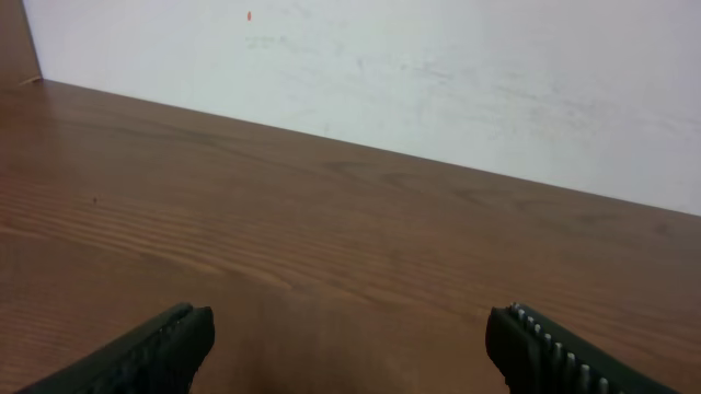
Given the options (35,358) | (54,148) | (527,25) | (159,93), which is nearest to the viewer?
(35,358)

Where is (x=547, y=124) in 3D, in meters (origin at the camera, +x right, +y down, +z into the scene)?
(0.320, -0.120, 0.583)

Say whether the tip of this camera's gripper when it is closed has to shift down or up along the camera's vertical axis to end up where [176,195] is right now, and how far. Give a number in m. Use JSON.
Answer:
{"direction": "up", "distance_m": 0.036}

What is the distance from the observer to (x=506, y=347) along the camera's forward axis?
0.314ft

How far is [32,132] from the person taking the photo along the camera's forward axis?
45.6cm

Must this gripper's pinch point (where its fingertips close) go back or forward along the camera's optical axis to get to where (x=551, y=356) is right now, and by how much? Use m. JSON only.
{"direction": "back", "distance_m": 0.020}

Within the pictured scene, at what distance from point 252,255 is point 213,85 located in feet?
1.195

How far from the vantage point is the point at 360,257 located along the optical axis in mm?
375

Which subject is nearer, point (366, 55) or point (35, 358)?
point (35, 358)

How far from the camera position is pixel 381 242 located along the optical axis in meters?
0.403

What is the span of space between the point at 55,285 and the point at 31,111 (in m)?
0.371

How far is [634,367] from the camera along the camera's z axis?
0.319m

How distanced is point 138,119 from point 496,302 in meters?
0.556

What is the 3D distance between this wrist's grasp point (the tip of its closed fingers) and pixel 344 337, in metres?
0.210

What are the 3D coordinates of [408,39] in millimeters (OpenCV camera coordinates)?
(82, -236, 532)

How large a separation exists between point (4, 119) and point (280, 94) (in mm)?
370

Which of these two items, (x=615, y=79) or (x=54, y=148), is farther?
(x=615, y=79)

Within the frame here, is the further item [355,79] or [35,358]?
[355,79]

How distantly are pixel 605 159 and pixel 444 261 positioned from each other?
41.6 cm

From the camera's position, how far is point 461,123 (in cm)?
59.1

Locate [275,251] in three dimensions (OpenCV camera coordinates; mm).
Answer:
(-78, 54, 358)

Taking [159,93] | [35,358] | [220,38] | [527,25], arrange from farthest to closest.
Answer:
[159,93]
[220,38]
[527,25]
[35,358]

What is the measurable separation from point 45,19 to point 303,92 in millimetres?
417

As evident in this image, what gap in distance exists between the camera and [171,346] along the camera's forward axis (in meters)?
0.082

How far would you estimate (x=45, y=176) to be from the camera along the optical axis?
387 mm

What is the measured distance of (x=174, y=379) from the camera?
0.277ft

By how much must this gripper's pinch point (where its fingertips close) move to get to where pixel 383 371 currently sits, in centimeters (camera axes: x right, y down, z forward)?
(2.5, 10.0, 17.6)
